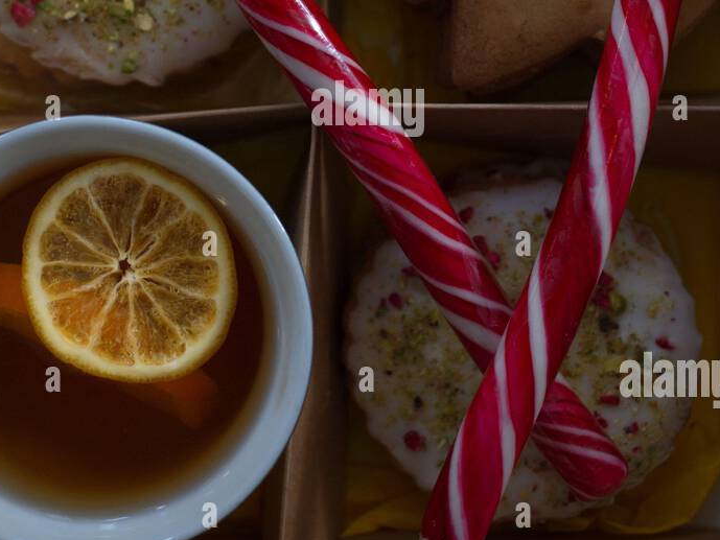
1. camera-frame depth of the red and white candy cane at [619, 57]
42.9 cm
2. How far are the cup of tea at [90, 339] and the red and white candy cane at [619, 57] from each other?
13.1 cm
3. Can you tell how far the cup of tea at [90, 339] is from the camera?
42.0 cm
